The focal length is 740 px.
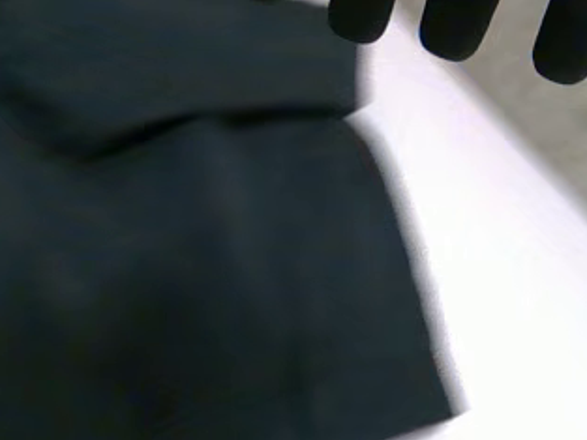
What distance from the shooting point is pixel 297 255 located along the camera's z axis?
39.2 centimetres

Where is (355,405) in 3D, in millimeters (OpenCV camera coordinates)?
(30, 90, 361)

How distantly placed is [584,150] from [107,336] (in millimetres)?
556

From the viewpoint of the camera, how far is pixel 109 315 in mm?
304

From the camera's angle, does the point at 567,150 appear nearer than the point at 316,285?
No

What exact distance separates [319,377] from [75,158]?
158 millimetres

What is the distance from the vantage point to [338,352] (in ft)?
1.216

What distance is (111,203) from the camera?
34.4 centimetres

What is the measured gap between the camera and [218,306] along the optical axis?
340 millimetres

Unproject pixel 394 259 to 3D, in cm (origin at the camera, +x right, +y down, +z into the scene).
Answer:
(5.9, 2.3, 44.0)

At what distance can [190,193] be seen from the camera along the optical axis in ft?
1.201

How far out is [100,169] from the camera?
0.358 m

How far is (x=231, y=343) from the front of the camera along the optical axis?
0.335 metres

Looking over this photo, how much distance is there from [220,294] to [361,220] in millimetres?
130

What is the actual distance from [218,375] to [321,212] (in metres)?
0.136

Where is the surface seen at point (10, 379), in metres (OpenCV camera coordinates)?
(-0.104, 0.058, 0.265)

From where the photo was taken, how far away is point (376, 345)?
389mm

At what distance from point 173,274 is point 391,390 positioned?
0.422 feet

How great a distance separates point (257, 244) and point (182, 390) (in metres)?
0.093
